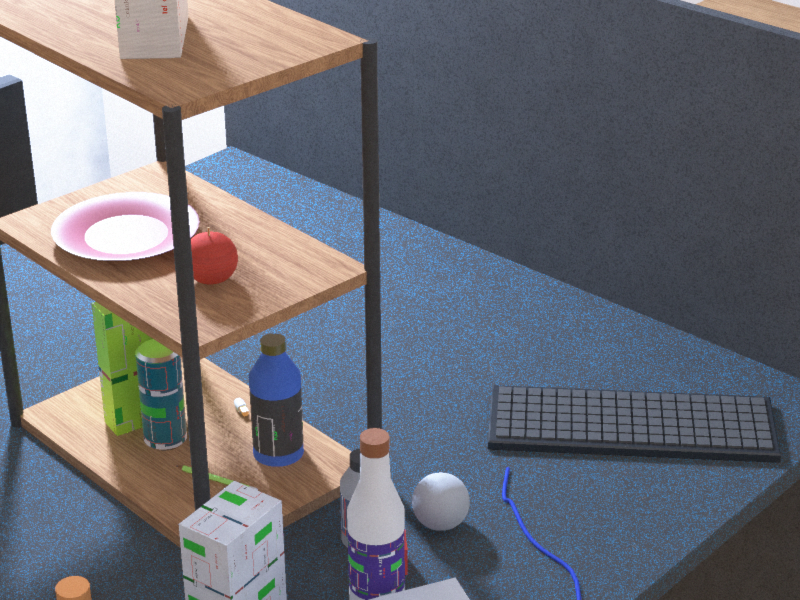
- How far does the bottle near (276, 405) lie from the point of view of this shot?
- Around 2.01 m.
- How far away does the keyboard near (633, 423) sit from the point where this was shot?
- Around 2.13 m.
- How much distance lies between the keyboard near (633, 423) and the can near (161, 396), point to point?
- Around 0.59 m.
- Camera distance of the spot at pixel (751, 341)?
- Around 2.27 m.
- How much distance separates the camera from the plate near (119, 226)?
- Around 2.00 m.
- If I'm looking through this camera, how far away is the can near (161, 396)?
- Around 2.03 m.
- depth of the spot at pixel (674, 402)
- Around 2.16 m.
